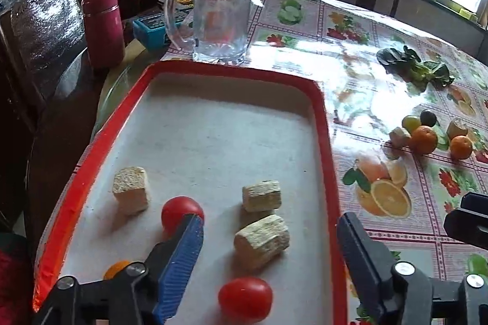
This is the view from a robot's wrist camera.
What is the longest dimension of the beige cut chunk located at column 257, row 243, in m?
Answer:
About 0.041 meters.
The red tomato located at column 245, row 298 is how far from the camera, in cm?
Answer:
About 13.4 centimeters.
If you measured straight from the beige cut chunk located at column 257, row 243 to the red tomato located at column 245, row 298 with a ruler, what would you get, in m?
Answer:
About 0.039 meters.
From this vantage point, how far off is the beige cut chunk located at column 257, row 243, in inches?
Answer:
About 6.4 inches.
